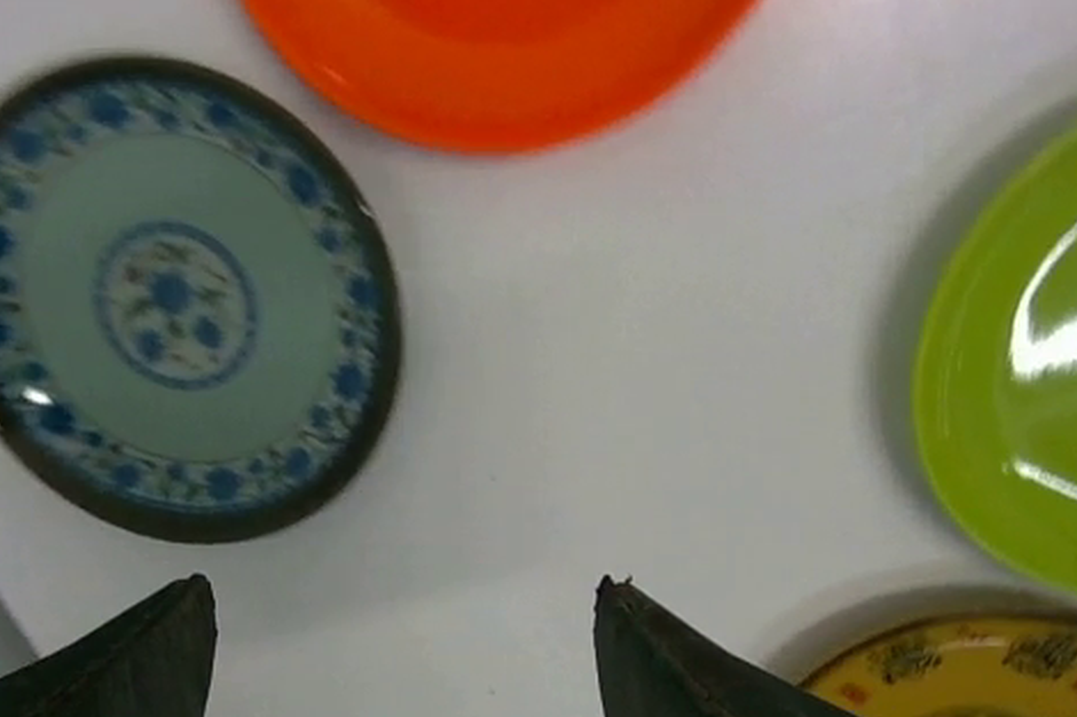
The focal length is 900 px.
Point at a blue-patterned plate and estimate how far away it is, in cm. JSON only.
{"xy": [170, 294], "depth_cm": 28.4}
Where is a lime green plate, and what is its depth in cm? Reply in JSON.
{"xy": [1041, 358], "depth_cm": 24.7}
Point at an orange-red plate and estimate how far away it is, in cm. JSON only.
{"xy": [461, 44], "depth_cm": 23.6}
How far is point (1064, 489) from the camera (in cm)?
25.9
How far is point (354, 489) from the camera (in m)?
0.30
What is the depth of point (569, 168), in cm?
25.0
